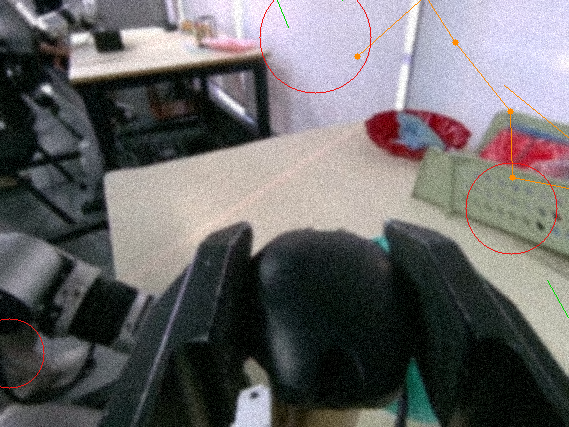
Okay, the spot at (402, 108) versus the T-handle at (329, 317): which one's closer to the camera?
T-handle at (329, 317)

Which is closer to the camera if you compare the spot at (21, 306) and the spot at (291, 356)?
spot at (291, 356)

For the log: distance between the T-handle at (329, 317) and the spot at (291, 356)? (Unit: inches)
0.4

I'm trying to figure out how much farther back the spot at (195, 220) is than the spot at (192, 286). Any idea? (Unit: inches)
21.6

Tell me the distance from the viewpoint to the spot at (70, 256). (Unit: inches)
13.1

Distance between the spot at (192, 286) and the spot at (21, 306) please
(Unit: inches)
12.1

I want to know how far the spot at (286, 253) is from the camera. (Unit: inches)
3.1

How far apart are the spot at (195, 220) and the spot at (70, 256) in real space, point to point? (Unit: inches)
11.2

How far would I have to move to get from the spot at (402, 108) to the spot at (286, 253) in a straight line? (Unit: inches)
42.6

